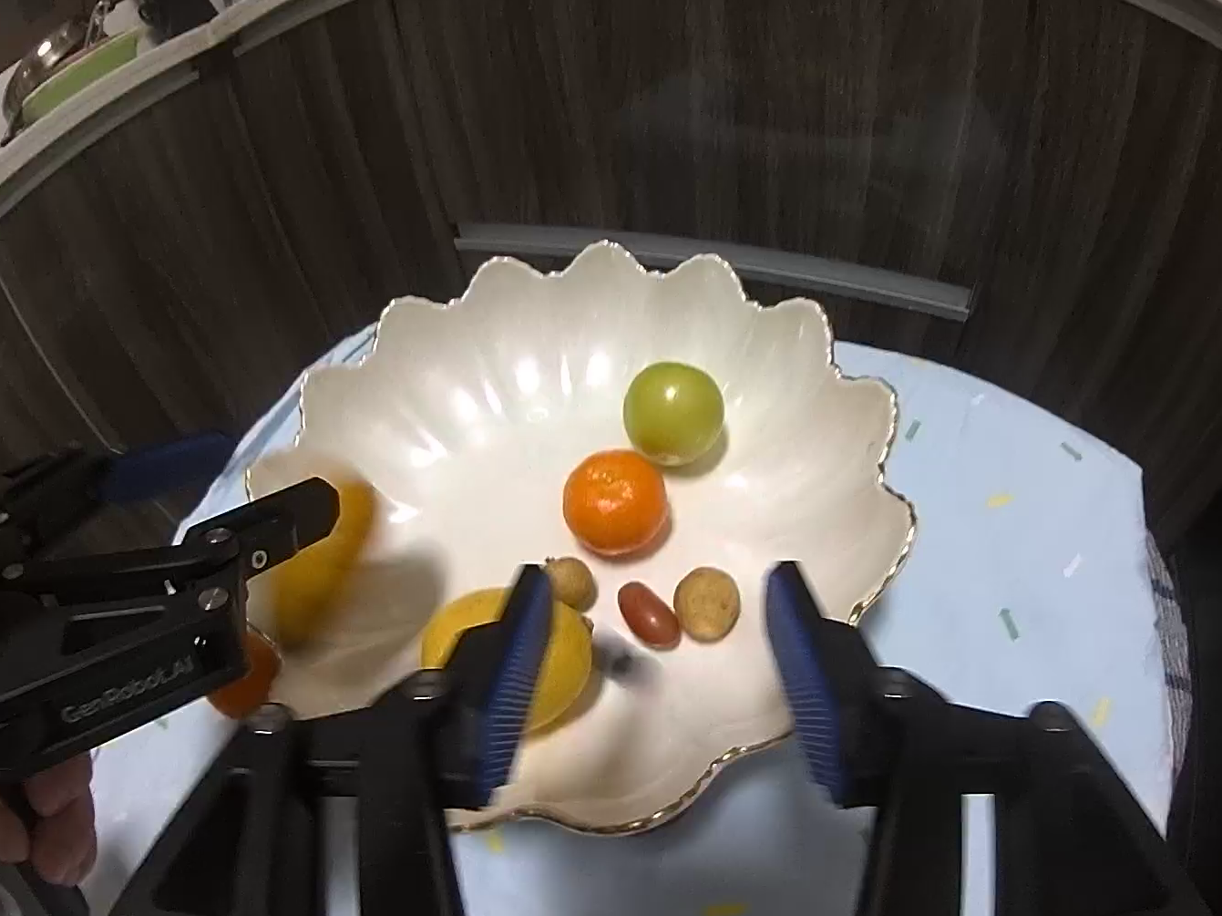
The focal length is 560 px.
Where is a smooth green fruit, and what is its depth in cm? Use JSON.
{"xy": [673, 413], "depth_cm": 24.8}
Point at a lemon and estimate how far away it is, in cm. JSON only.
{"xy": [565, 662], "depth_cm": 17.7}
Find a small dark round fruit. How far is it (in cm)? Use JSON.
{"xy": [621, 661], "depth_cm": 21.4}
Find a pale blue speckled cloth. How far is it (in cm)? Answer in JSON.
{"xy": [1013, 531], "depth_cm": 23.5}
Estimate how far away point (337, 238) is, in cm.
70.2
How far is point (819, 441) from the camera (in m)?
0.241
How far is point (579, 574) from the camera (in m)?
0.223
